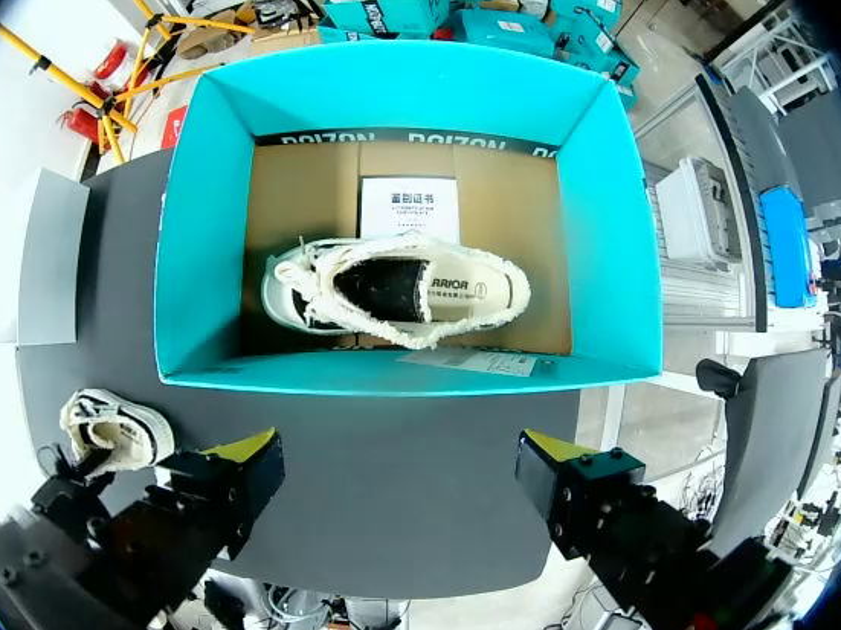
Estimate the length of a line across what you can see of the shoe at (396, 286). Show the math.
True size ~ 8.3 cm
Edge pixels: (388, 340), (404, 236)
Apparent size = sqrt((404 - 388)**2 + (340 - 236)**2) = 105 px
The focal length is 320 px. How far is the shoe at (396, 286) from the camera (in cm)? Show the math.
Distance from the camera = focal length * true size / apparent size = 320 * 8.3 / 105 = 25.3 cm
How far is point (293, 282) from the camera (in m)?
0.275
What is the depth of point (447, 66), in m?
0.222
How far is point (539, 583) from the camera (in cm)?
108.2
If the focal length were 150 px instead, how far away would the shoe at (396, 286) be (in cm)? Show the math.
Distance from the camera = focal length * true size / apparent size = 150 * 8.3 / 105 = 11.9 cm
